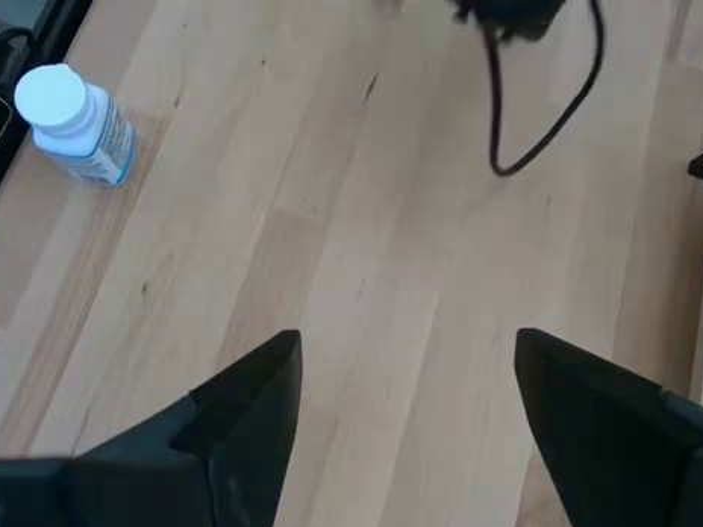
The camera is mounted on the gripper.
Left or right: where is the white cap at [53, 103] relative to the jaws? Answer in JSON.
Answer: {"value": "left"}
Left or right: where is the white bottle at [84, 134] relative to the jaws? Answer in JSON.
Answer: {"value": "left"}
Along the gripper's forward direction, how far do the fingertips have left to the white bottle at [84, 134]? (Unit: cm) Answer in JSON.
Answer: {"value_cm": 22.0}
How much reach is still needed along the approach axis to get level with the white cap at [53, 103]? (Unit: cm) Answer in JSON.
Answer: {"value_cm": 21.0}
